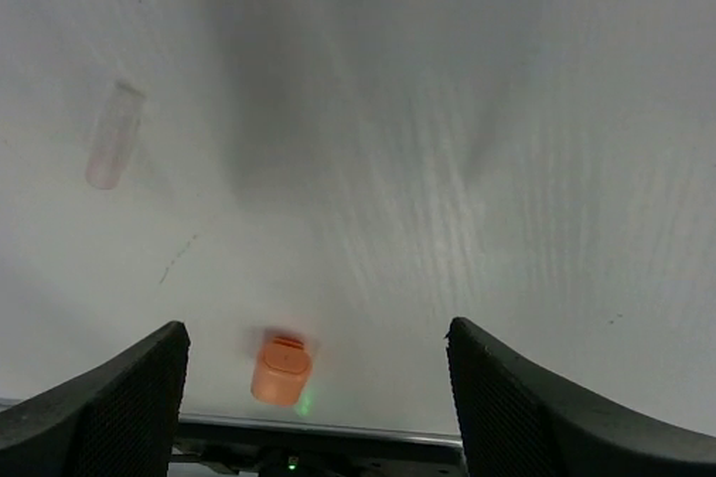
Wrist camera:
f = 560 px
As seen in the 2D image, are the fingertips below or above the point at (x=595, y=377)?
above

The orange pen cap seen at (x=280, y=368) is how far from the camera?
0.231 metres

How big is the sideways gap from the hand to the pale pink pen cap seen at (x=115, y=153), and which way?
0.058 metres left

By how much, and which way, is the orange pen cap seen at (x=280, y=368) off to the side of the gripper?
0.015 metres left

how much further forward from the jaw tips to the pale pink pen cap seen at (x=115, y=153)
0.046 metres

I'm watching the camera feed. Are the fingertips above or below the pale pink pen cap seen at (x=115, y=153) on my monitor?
below

